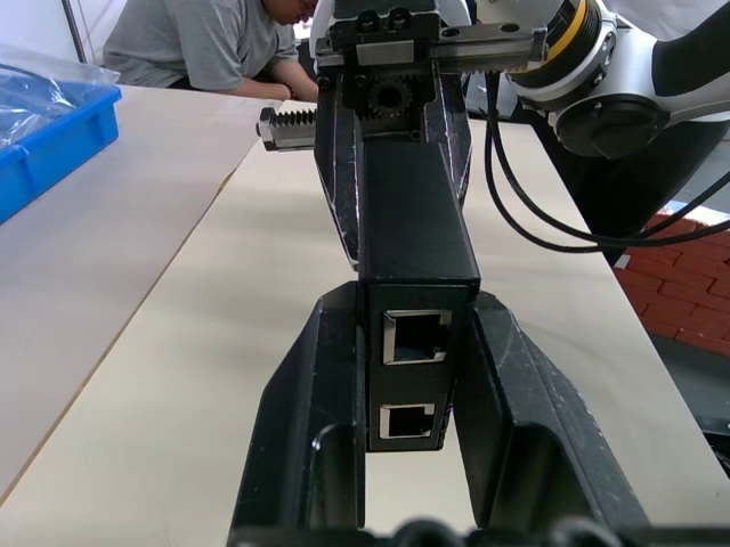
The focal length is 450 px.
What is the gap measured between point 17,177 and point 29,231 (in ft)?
0.176

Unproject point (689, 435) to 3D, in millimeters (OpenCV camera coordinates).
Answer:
(199, 99, 275)

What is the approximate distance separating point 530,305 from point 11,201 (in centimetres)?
46.3

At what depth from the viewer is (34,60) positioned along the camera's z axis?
517 mm

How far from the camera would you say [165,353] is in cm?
30.0

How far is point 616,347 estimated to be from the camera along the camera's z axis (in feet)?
1.088

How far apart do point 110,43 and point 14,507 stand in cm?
130.0

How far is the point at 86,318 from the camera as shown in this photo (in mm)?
318

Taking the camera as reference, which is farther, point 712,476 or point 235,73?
point 235,73

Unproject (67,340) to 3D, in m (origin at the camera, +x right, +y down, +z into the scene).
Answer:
(-0.204, 0.044, 0.302)

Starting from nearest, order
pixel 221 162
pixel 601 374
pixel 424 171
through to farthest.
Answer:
1. pixel 424 171
2. pixel 601 374
3. pixel 221 162

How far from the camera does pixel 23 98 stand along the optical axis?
45.6cm

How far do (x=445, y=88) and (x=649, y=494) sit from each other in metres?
0.247

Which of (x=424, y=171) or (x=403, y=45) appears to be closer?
(x=424, y=171)

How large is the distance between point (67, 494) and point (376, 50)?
0.255 m

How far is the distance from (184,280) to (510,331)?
0.329 meters

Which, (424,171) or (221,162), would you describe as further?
(221,162)

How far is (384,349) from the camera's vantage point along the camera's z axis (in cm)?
8.0

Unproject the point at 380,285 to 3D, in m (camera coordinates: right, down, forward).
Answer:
(0.002, 0.002, 0.073)

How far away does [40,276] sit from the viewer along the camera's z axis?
348 mm

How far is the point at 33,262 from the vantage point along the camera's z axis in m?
0.360

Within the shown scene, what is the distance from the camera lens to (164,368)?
0.290 m

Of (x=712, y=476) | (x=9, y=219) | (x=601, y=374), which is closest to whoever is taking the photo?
(x=712, y=476)
